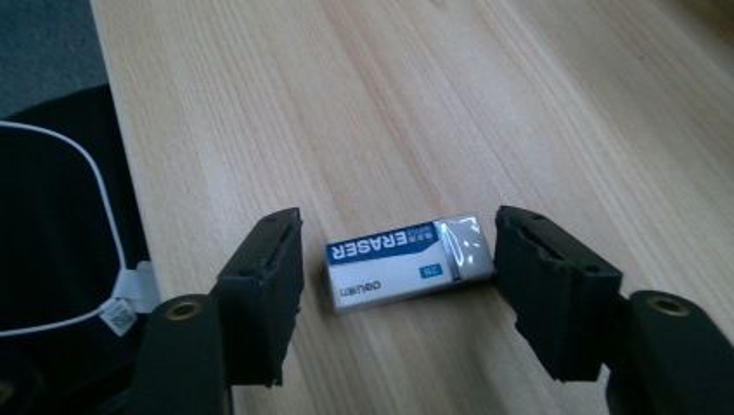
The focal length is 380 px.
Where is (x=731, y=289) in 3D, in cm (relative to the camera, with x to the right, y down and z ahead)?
(10.2, 2.3, 10.5)

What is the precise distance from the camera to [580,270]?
0.063m

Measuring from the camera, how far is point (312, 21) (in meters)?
0.142

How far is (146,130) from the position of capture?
0.416 ft

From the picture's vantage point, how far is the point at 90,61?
102.7 centimetres

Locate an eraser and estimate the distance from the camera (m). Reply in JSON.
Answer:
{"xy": [407, 260], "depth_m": 0.099}

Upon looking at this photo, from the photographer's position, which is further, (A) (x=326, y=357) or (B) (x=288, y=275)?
(A) (x=326, y=357)

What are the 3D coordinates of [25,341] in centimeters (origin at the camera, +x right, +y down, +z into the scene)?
(-16.8, 6.6, 18.5)

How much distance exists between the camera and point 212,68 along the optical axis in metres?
0.135

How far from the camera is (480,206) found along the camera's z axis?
0.376ft

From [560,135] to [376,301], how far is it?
0.081m

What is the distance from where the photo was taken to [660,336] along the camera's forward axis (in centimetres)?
5.5

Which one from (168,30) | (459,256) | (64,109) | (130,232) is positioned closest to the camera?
(459,256)

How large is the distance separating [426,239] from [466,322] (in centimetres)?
2.6

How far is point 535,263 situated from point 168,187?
0.108 metres

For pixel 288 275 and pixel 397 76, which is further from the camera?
pixel 397 76

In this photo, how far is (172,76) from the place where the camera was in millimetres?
134

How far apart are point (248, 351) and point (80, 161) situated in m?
0.212
